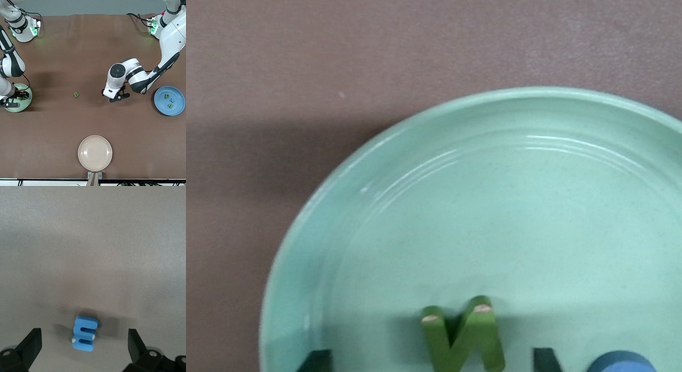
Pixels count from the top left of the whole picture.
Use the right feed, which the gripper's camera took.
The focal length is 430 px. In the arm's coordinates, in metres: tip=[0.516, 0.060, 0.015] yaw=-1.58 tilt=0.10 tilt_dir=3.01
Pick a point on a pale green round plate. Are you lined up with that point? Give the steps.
Pale green round plate: pixel (681, 226)
Going straight down, the gripper lands at: (433, 353)
Gap right in the picture ~ 0.097 m
Gap up in the picture ~ 0.049 m
Picture right, in the arm's axes = (cos(yaw), sin(yaw)) = (cos(-1.58), sin(-1.58)) = (-0.009, -1.000)
Picture up, in the arm's axes = (-sin(yaw), cos(yaw)) = (1.000, -0.009)
Move = gap right * picture right + gap up * picture up = 0.097 * (-0.009, -1.000) + 0.049 * (1.000, -0.009) = (0.048, -0.097) m
Goal = tip + move = (0.516, 0.060) + (0.048, -0.097) = (0.564, -0.037) m
Length of the move = sqrt(0.048**2 + (-0.097)**2) = 0.108 m
Lined up (within 0.02 m)? 0.108 >= 0.02, so no
